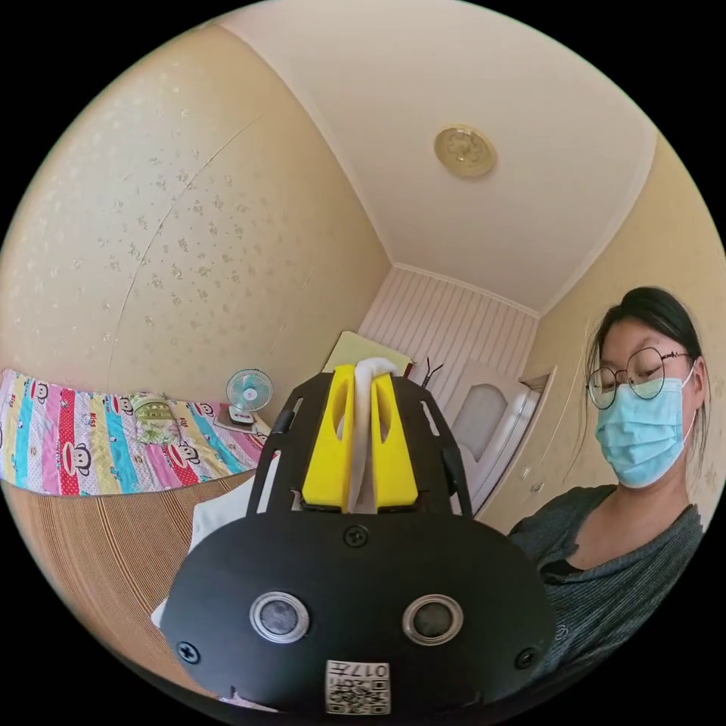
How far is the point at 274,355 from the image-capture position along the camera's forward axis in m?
1.958

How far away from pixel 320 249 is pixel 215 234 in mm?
1020

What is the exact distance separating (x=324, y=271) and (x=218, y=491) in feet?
6.699

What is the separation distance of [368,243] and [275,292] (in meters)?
1.397

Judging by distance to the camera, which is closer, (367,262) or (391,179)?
(391,179)

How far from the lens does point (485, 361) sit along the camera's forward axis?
8.352ft

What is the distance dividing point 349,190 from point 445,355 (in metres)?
2.259

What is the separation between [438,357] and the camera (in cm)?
274.1

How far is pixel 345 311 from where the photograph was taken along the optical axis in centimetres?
265.2

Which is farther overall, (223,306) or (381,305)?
(381,305)

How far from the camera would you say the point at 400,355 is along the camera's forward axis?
2566mm

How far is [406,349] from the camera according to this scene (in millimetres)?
2873

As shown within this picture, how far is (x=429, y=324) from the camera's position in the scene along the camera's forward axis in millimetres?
2807

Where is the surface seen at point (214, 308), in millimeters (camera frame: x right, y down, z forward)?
(-1088, -438, 1255)

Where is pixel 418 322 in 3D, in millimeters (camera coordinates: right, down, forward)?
(709, -649, 2850)

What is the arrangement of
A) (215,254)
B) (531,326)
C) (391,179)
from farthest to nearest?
(531,326) > (391,179) > (215,254)

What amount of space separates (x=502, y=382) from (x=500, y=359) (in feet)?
0.976

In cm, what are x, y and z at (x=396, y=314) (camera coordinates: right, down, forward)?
(41.9, -77.6, 295.4)

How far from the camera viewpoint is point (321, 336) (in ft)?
8.102

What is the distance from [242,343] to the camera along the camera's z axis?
1.598 m

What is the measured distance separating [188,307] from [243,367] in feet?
2.384

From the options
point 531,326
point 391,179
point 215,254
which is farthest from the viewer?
point 531,326

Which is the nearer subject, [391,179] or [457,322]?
[391,179]
